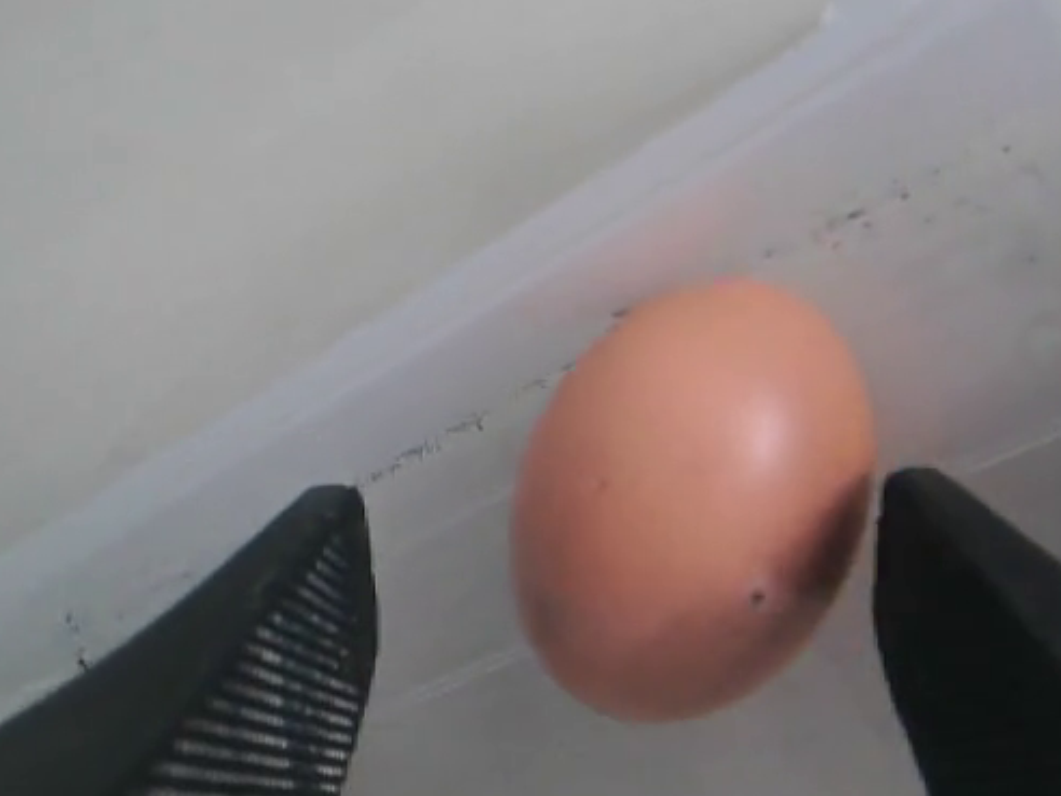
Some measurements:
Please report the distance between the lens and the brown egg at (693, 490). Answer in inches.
around 4.4 in

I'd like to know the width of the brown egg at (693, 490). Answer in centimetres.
around 3.8 cm

